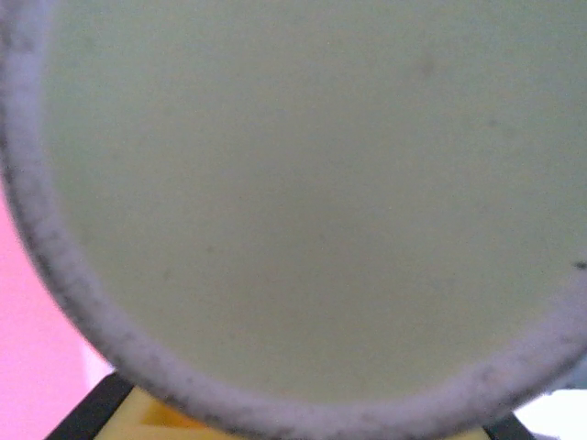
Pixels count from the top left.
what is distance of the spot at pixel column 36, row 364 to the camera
approximately 0.244 meters
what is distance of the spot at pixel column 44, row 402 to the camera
approximately 0.248 meters
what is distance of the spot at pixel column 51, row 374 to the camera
approximately 0.253 meters
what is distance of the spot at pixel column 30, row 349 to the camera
approximately 0.242 meters
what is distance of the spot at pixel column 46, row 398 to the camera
approximately 0.249 meters
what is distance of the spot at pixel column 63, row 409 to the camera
approximately 0.259 meters
